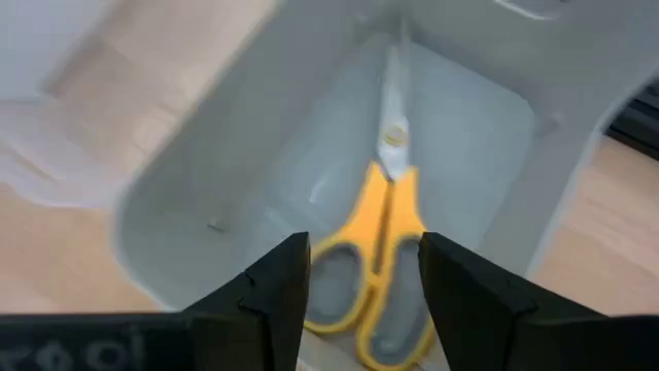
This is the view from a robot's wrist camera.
Distance from the claw tips to the yellow-handled scissors @ x=386, y=237 is estimated at 51 millimetres.
